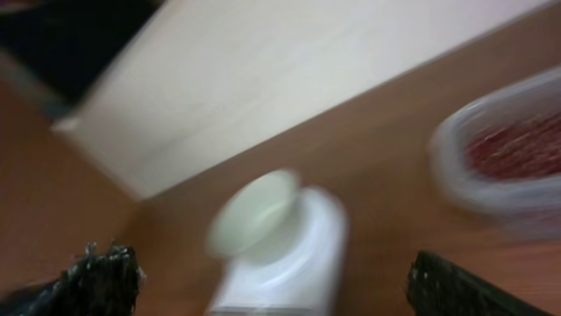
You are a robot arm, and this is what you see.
Prompt: Find the depth of the scale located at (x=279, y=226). Roughly is fine. Tell me briefly.
Response: The camera is 0.28m from the scale.

